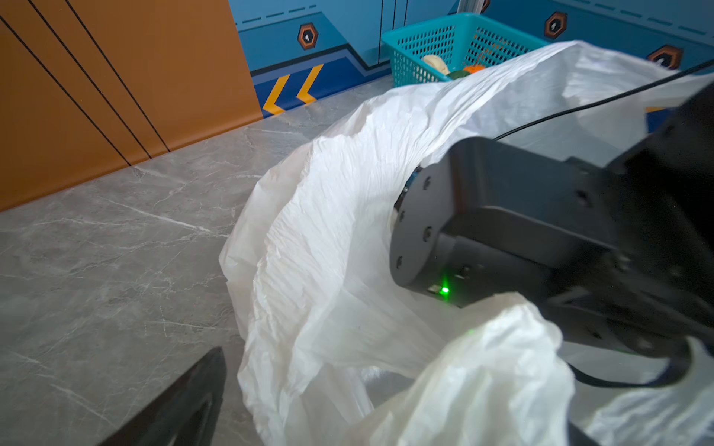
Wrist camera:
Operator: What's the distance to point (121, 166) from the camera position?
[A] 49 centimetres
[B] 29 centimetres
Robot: A
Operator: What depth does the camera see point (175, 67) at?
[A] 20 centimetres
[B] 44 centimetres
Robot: B
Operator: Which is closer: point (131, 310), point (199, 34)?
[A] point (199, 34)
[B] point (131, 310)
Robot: B
